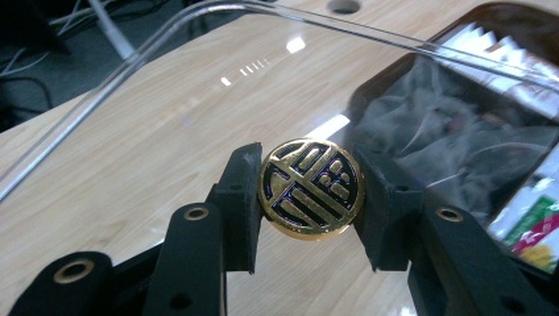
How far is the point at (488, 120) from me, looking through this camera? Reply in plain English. Somewhere near 9.1 in.
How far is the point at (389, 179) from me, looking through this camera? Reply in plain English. Somewhere near 3.0 in.
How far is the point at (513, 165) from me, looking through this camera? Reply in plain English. Somewhere near 7.7 in.
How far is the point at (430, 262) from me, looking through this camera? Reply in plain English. Somewhere near 2.6 in.
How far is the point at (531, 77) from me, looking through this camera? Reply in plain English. Somewhere near 10.4 in.
